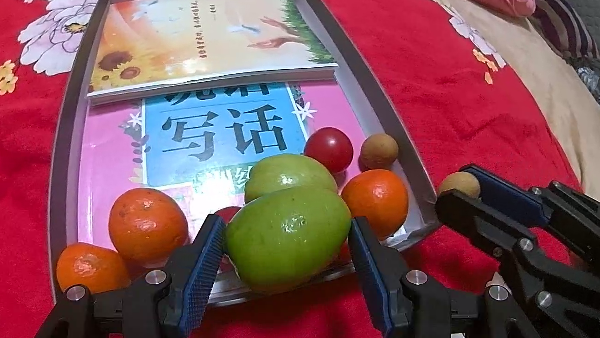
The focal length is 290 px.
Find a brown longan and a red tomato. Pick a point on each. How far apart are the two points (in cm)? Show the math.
Brown longan: pixel (379, 150), depth ~ 18.6 cm
Red tomato: pixel (328, 148), depth ~ 17.3 cm
Gap in the image plane ~ 3.6 cm
Depth gap = 18.6 - 17.3 = 1.3 cm
Distance = sqrt(gap in the image plane**2 + depth gap**2) = sqrt(3.6**2 + 1.3**2) = 3.8 cm
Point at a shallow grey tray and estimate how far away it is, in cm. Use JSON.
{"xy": [368, 71], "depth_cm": 21.9}
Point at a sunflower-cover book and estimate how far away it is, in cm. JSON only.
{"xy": [208, 42], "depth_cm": 22.4}
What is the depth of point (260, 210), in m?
0.105
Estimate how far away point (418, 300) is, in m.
0.065
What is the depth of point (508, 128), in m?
0.268
